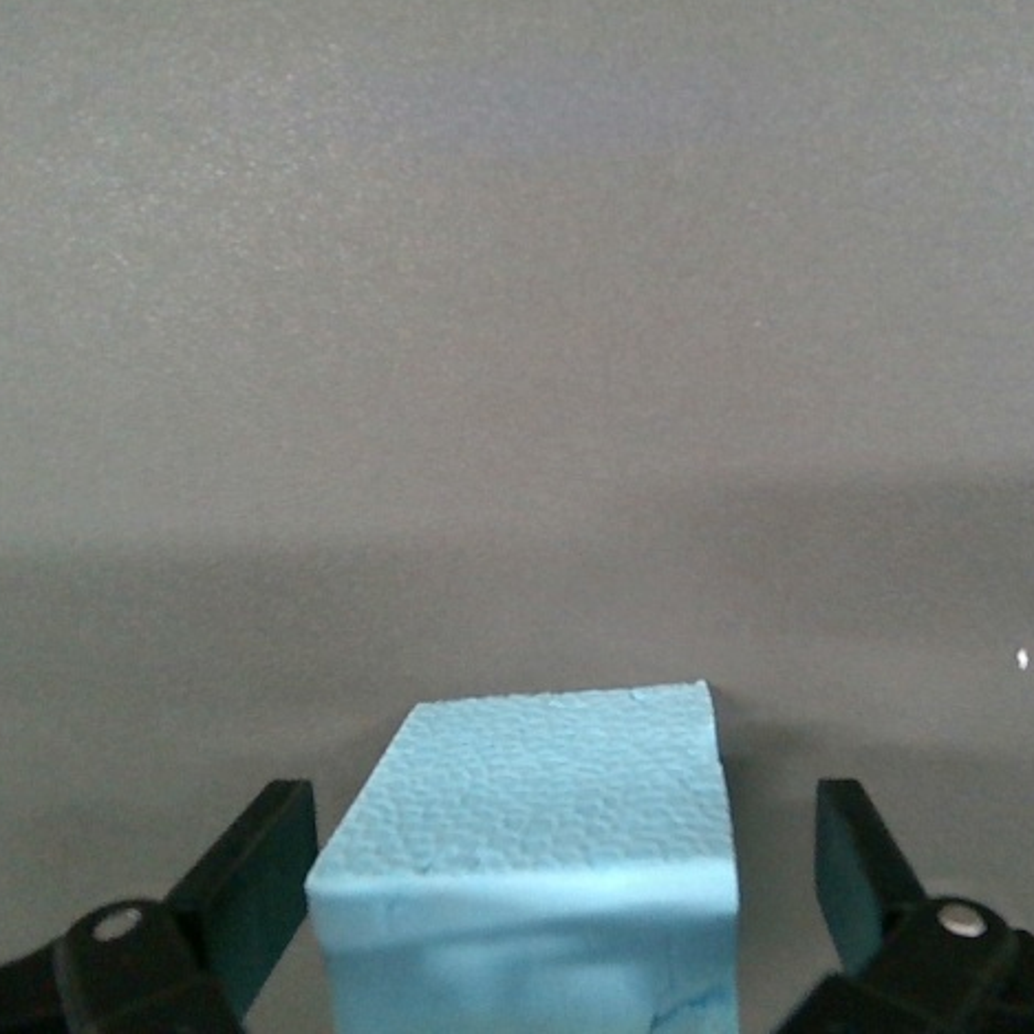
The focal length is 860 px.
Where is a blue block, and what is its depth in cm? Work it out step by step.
Position in the image: (528, 869)
Endpoints: (320, 857), (733, 857)
Apparent span = 733 - 320 = 413 px
Physical span: about 5.4 cm
Distance = focal length * physical span / apparent span = 860 * 5.4 / 413 = 11.2 cm
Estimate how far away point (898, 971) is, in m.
0.10
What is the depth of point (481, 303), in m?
0.15
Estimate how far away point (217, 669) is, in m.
0.17
